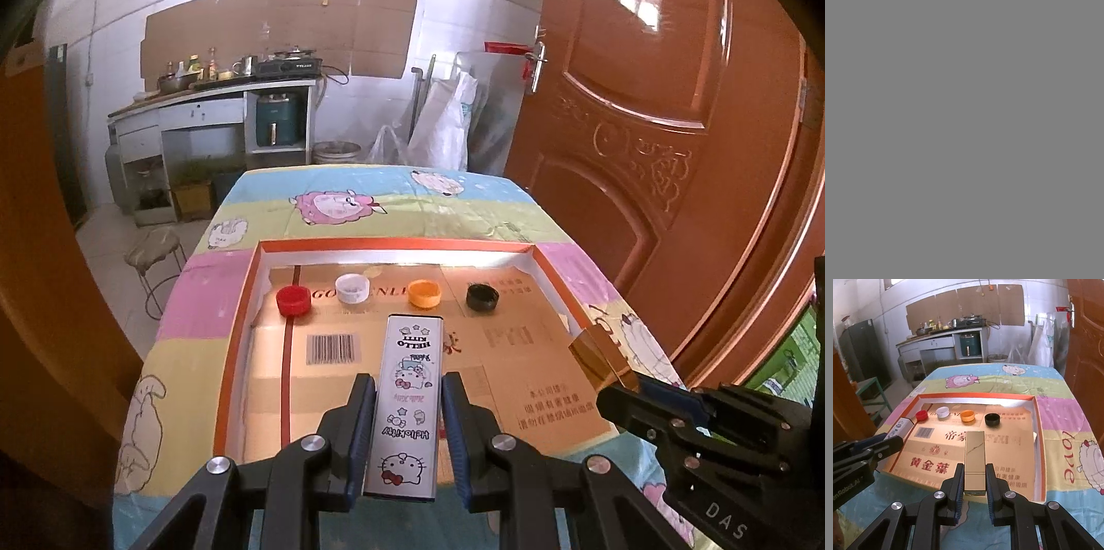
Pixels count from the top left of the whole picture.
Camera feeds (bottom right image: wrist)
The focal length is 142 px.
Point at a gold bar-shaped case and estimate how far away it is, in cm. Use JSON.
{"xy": [974, 457], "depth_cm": 11.9}
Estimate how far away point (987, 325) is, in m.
1.447
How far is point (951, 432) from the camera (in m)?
0.272
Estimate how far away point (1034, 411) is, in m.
0.273
